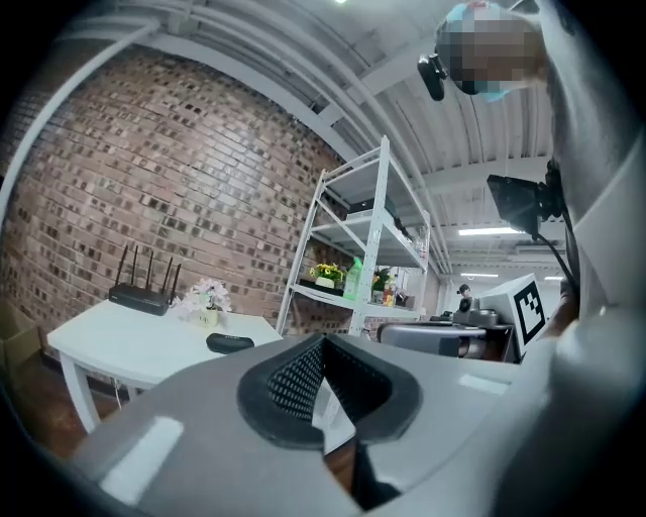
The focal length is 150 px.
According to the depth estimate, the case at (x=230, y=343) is 417 mm from the camera.
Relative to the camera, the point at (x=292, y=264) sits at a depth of 1086 mm.
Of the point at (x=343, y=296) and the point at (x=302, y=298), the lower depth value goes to the point at (x=343, y=296).
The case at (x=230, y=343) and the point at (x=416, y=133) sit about 2507 mm from each other.
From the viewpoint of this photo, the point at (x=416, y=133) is 1381 mm away.
